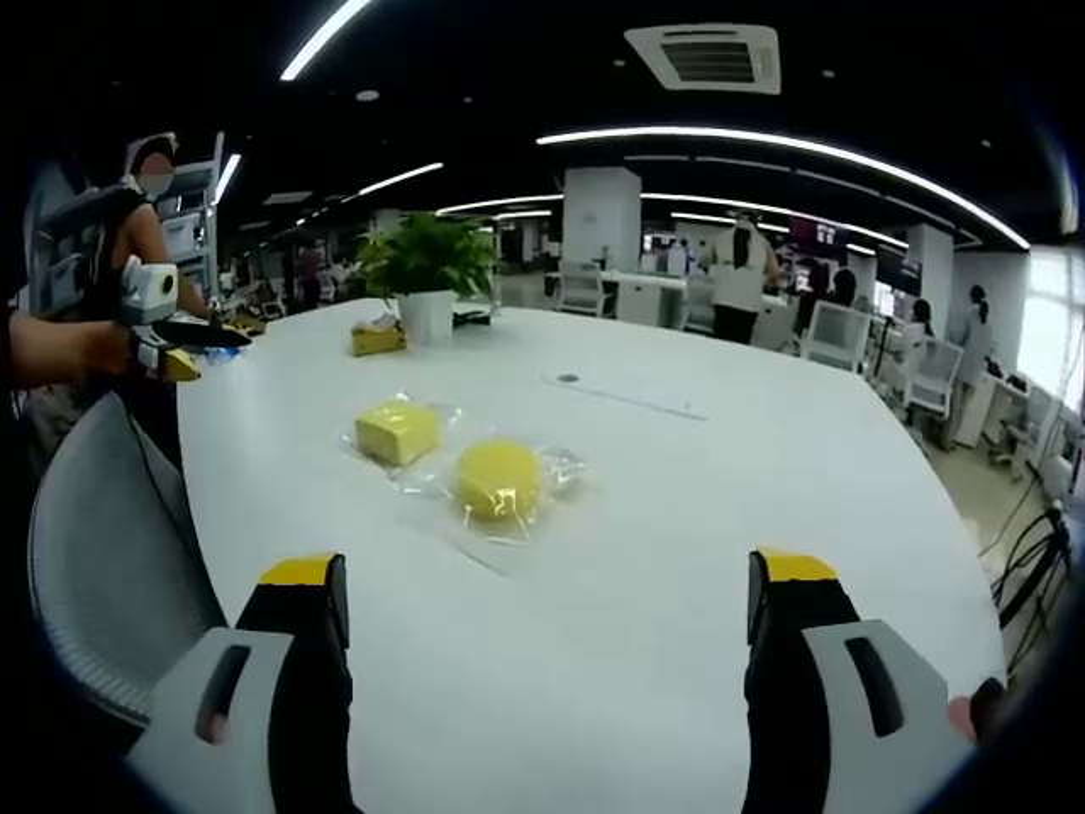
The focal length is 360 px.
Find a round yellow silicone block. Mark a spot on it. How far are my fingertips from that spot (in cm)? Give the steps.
Where the fingertips would meet: at (575, 547), depth ≈ 12.8 cm
Round yellow silicone block: at (499, 470), depth ≈ 31.0 cm
Ahead = object depth - fingertip depth = 31.0 - 12.8 = 18.2 cm
Right of the fingertips ≈ -5.2 cm
Down from the fingertips ≈ 0.5 cm
Straight-line distance = √(ahead² + right² + down²) = √(18.2² + (-5.2)² + 0.5²) = 18.9 cm
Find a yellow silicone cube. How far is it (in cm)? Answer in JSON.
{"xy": [397, 431], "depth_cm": 36.3}
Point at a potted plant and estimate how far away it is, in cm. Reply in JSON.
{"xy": [431, 262], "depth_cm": 76.5}
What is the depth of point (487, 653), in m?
0.183
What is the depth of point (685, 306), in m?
2.971
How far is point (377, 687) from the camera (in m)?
0.147
